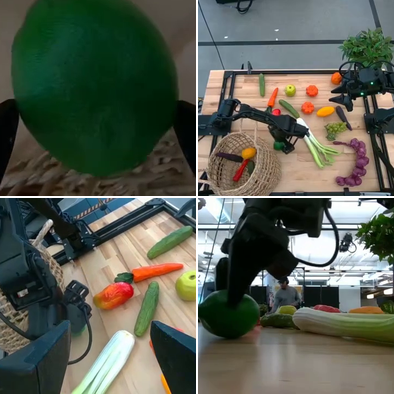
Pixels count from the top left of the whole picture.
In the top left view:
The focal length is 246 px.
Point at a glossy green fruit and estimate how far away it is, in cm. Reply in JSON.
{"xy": [92, 85], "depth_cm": 8.8}
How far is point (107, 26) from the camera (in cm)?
8.6
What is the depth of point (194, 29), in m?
0.141
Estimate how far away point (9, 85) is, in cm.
15.3
